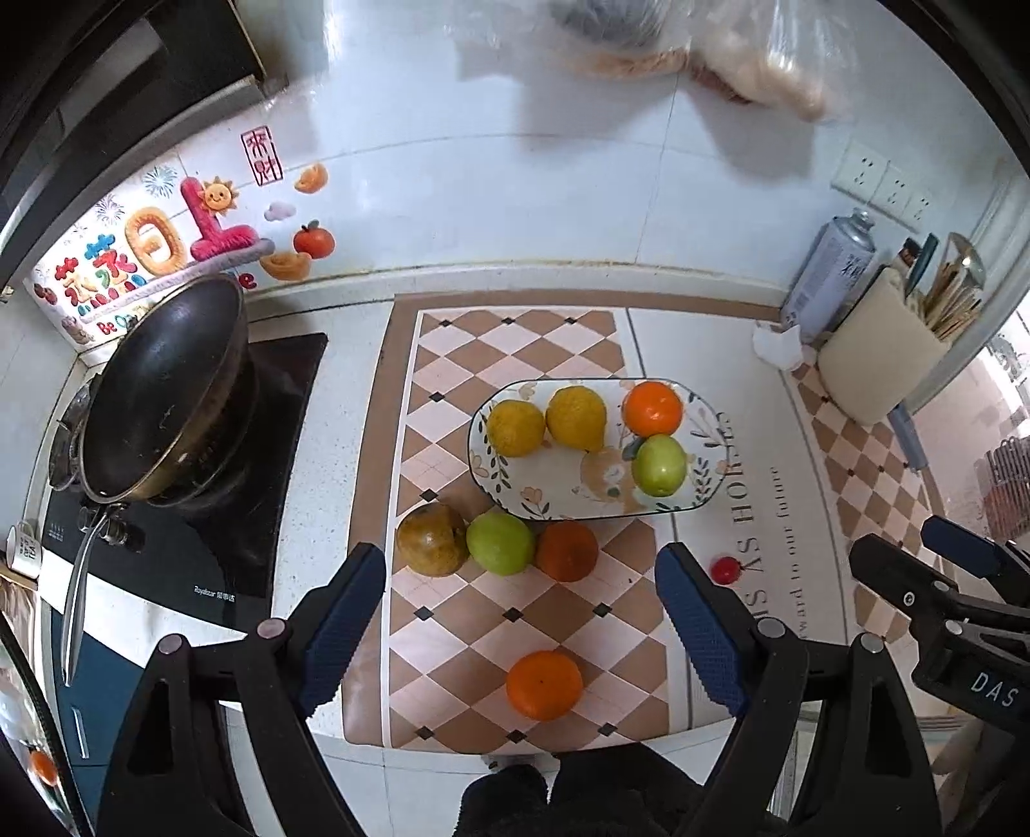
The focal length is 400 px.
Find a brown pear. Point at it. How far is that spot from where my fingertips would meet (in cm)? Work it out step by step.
Where the fingertips would meet: pixel (517, 540), depth ≈ 13.1 cm
Brown pear: pixel (432, 538), depth ≈ 31.7 cm
Ahead = object depth - fingertip depth = 31.7 - 13.1 = 18.6 cm
Right of the fingertips ≈ -7.2 cm
Down from the fingertips ≈ 4.9 cm
Total distance = √(ahead² + right² + down²) = √(18.6² + (-7.2)² + 4.9²) = 20.5 cm
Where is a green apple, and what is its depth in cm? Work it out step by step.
Position in the image: (658, 464)
Opposite edges: (644, 493), (676, 441)
Size in pixels = √((676 - 644)² + (493 - 441)²) = 61 px
True size ≈ 5.8 cm
Distance from the camera = focal length · true size / size in pixels = 400 · 5.8 / 61 = 38.0 cm
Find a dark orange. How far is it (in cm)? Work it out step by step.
Position in the image: (567, 551)
Opposite edges: (535, 552), (599, 552)
Size in pixels = 599 - 535 = 64 px
True size ≈ 5.4 cm
Distance from the camera = focal length · true size / size in pixels = 400 · 5.4 / 64 = 33.8 cm
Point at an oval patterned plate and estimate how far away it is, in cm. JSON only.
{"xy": [554, 499], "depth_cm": 38.4}
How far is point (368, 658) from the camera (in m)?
0.31
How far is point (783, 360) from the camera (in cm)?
47.8
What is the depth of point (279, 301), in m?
0.51
